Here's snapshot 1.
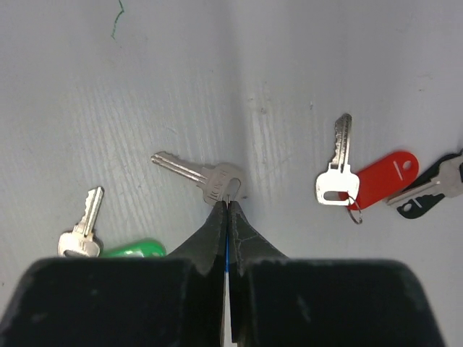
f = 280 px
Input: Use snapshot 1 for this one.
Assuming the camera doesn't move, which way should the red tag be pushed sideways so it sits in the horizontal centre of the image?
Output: left
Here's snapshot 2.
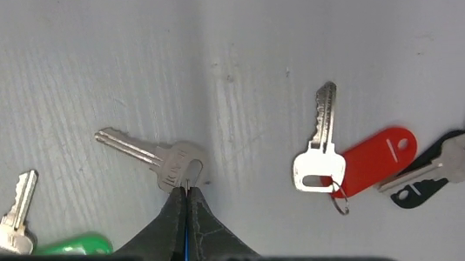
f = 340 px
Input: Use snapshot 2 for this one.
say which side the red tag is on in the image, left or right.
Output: right
